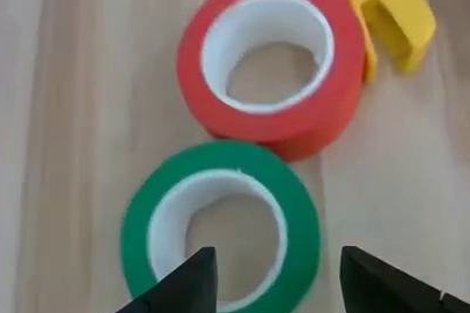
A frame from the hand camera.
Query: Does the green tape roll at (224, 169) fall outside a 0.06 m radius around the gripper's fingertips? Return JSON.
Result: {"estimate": false}
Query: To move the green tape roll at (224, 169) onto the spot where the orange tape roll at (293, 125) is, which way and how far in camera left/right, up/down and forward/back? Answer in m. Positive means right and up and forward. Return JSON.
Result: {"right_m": 0.021, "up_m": 0.014, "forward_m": 0.001}
